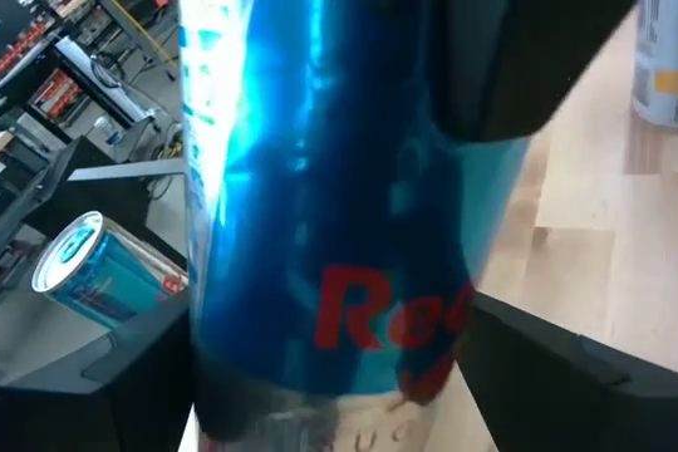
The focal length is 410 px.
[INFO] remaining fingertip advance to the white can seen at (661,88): 16.2cm.
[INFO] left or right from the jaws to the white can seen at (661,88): Right.
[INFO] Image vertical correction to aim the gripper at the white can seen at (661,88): Up.
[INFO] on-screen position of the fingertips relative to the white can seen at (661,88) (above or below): Below.
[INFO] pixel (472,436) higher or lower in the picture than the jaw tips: Lower.
